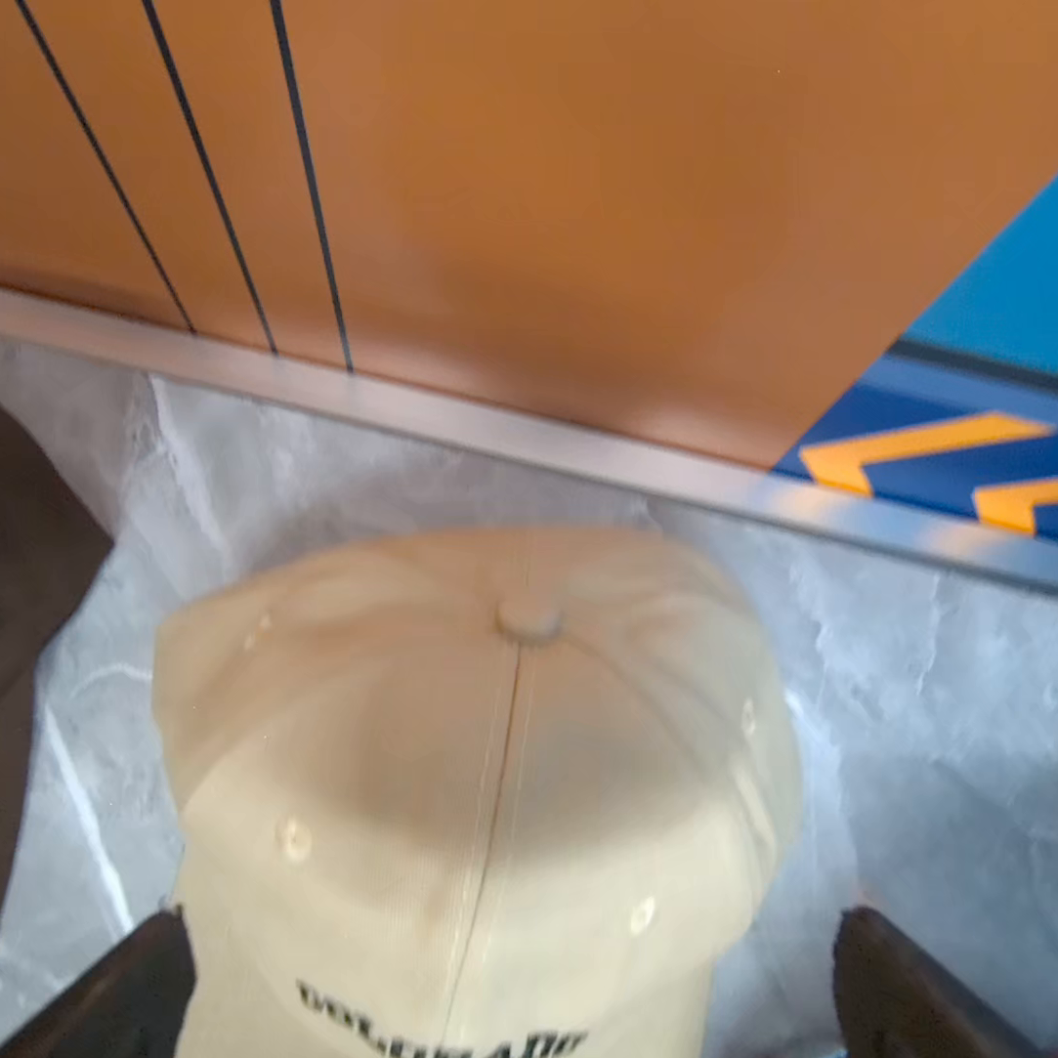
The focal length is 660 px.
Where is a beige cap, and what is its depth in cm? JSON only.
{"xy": [482, 750], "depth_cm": 14.3}
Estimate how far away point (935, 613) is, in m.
0.284
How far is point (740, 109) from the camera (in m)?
0.168
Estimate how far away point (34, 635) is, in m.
0.224
